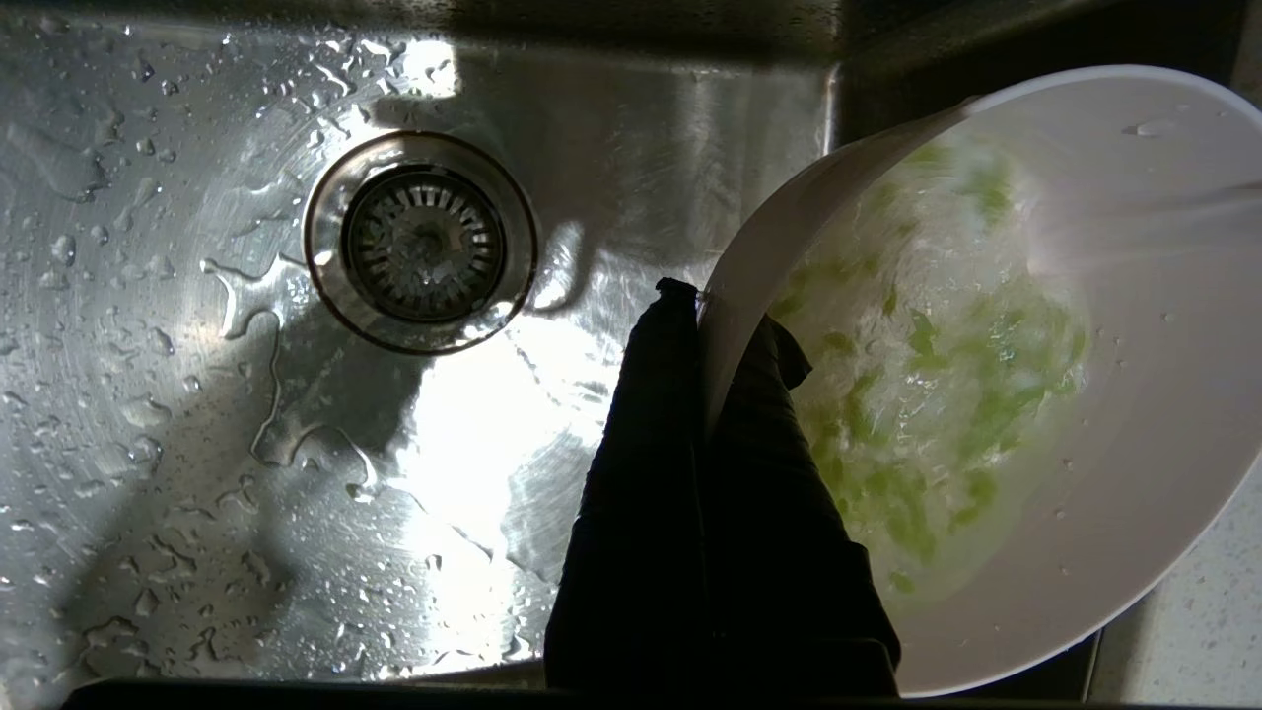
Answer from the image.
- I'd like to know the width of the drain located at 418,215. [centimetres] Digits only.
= 11.3
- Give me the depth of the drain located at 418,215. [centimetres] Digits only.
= 32.8
